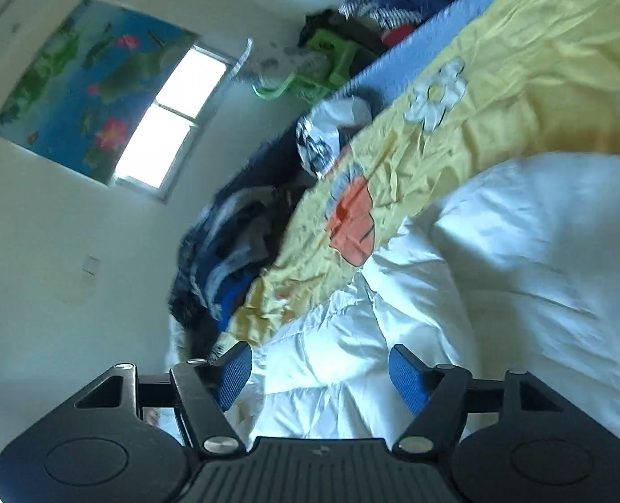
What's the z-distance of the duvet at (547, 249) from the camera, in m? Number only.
0.145
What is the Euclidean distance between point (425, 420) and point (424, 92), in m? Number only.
0.385
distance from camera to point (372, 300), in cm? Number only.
23.8
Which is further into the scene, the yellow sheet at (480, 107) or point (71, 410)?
yellow sheet at (480, 107)
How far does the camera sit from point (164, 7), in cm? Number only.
179.1
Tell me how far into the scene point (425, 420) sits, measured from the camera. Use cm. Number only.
6.4
